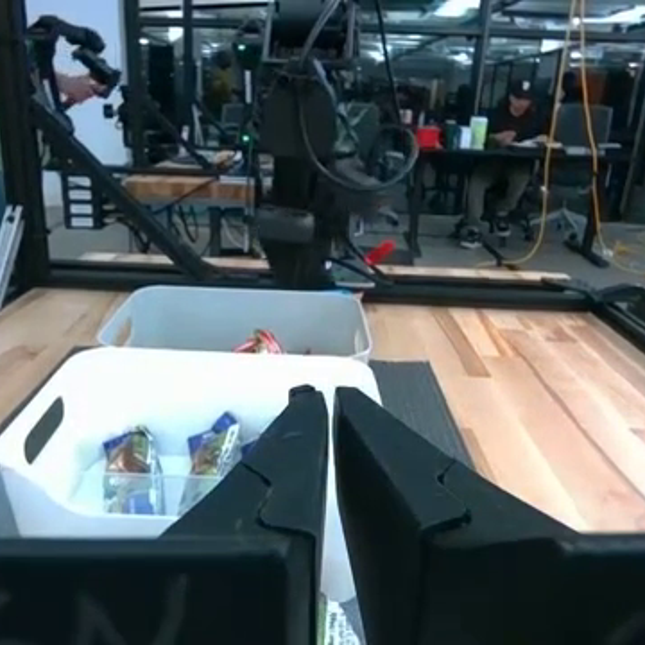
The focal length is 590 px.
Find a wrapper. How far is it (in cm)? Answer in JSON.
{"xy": [135, 486], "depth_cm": 34.1}
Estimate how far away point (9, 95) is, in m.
0.674
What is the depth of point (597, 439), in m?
0.457
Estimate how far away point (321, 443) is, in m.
0.081
